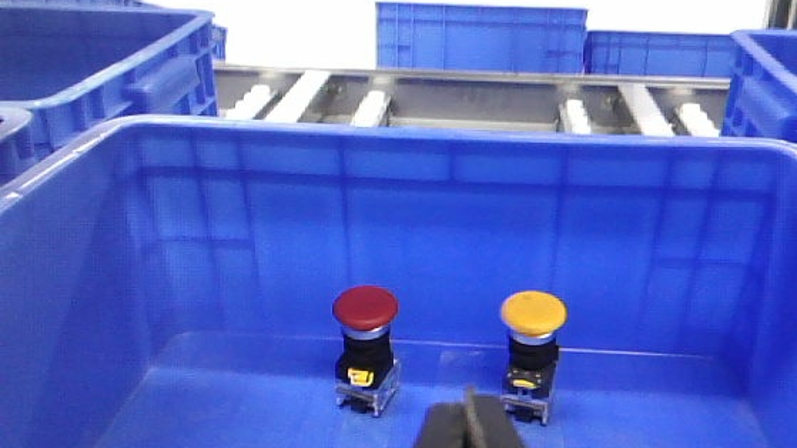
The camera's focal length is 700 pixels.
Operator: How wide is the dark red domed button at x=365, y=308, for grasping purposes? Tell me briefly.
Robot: I'd say 37mm.
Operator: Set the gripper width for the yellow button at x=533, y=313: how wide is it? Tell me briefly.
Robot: Close to 38mm.
